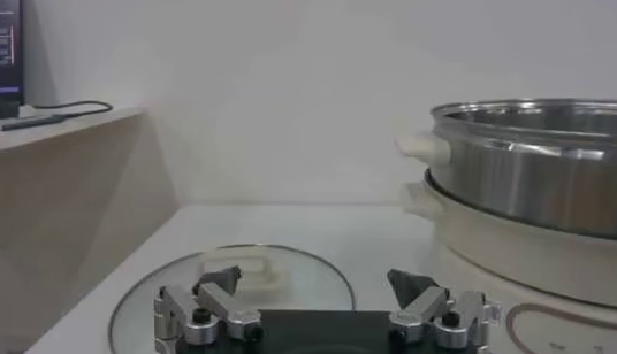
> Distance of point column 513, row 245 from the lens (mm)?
313 mm.
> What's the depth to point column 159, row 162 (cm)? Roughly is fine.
79 cm.
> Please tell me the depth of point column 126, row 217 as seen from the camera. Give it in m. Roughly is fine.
0.82 m.
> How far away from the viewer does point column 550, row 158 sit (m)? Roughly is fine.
0.28 m.
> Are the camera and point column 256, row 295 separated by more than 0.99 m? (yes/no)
No.
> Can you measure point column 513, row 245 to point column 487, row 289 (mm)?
53 mm.
